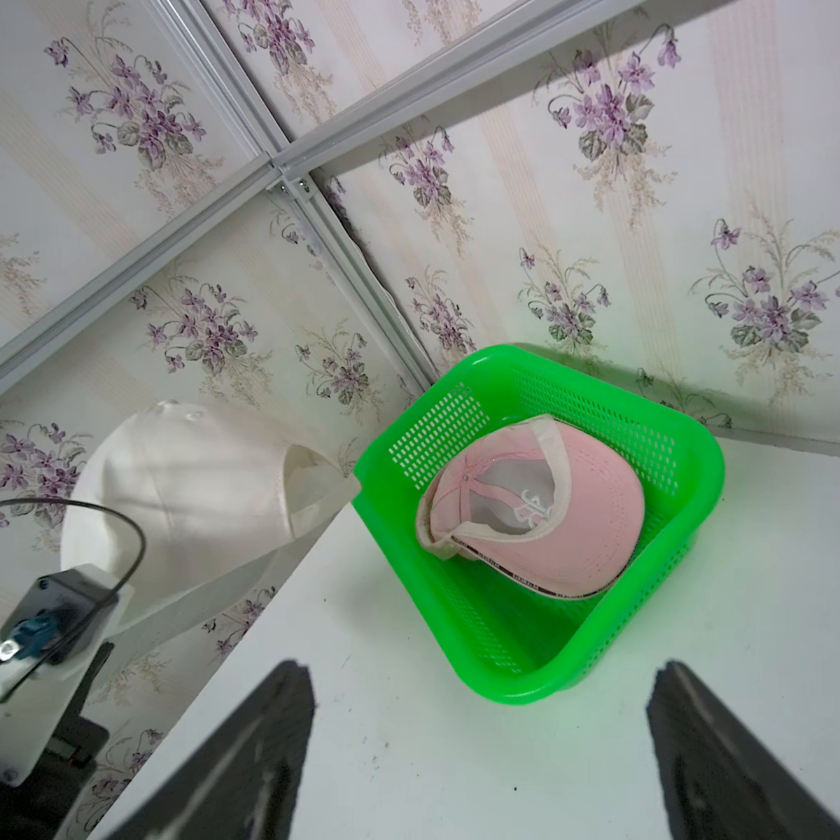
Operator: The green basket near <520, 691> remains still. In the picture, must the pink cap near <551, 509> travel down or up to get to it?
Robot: Down.
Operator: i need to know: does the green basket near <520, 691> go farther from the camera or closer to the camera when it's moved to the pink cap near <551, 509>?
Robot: Farther.
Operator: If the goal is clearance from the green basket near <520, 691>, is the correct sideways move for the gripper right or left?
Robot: Left.
